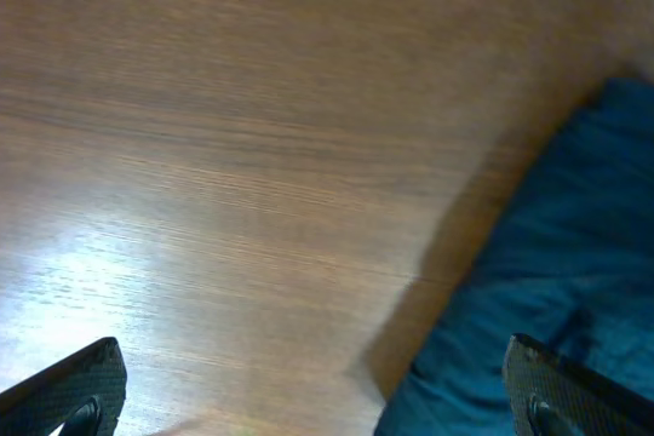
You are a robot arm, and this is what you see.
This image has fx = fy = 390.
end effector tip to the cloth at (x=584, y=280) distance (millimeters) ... 217
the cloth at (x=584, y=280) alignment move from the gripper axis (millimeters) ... right: 164; down: 66
